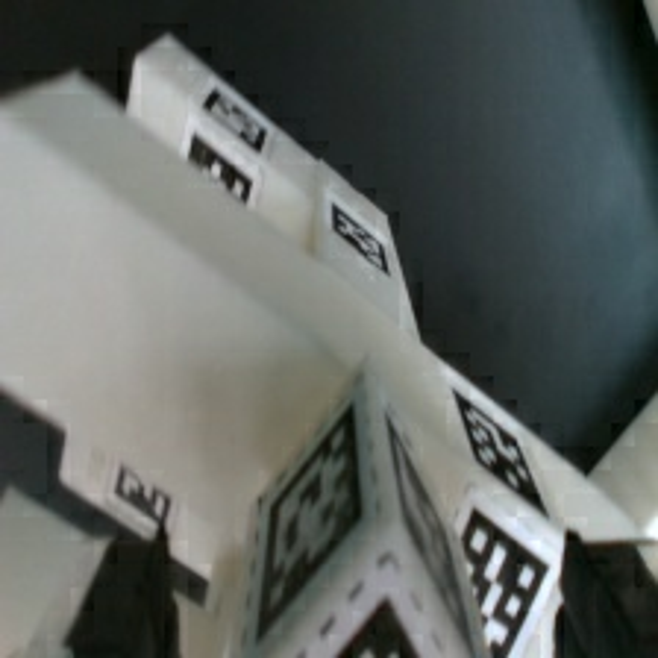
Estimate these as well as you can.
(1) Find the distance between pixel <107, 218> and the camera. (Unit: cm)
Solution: Roughly 8.7cm
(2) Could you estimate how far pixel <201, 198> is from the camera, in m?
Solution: Roughly 0.104m
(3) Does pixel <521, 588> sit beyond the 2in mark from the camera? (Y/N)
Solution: Y
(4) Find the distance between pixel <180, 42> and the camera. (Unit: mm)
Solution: Roughly 171mm
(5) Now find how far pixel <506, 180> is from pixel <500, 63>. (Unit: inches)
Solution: Roughly 1.0in
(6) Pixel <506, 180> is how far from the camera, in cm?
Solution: Roughly 18.7cm
